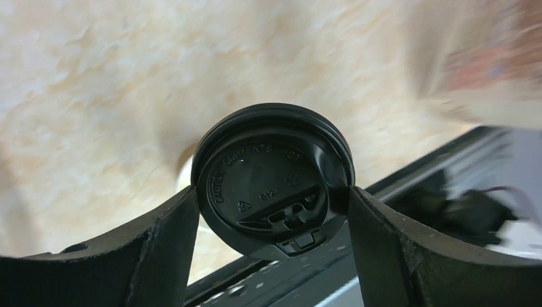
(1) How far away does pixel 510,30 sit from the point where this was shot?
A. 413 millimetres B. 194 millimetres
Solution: A
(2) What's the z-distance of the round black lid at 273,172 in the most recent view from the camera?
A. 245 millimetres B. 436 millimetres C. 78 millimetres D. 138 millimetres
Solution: D
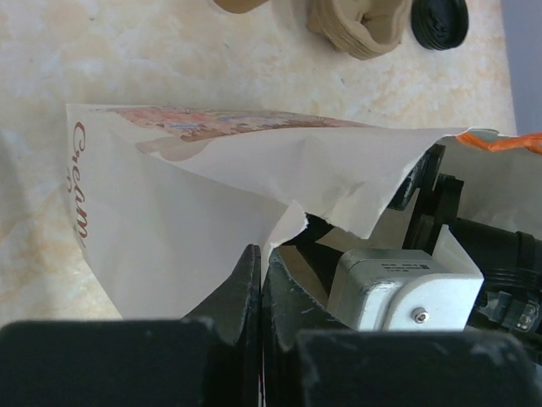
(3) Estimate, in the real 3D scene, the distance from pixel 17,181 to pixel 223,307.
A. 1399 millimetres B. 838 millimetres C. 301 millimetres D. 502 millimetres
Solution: C
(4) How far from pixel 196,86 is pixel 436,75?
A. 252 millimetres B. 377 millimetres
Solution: B
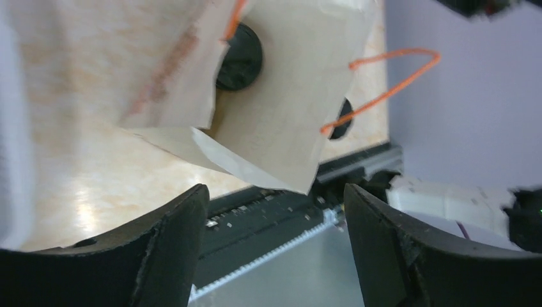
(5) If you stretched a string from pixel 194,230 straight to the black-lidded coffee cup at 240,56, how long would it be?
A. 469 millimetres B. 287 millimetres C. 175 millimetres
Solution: B
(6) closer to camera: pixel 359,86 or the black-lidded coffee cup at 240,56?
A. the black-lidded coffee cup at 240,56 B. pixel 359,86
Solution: A
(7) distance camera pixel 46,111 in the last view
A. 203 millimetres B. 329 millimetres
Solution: B
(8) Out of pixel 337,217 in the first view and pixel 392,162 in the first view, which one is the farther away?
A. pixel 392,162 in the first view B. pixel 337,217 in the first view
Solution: A
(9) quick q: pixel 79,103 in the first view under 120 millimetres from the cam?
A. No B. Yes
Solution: A
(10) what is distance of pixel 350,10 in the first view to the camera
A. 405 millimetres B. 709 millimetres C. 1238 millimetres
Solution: A
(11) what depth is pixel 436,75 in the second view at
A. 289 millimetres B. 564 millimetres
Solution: B
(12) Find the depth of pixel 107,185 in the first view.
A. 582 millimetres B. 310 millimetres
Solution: B
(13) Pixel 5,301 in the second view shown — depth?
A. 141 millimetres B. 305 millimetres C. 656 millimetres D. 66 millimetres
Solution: B
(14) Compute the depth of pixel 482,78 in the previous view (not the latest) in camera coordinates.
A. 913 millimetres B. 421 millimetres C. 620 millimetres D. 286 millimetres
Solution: C
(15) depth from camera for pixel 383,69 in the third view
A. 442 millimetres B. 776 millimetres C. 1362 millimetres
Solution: B
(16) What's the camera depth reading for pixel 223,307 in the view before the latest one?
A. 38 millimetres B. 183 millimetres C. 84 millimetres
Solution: C
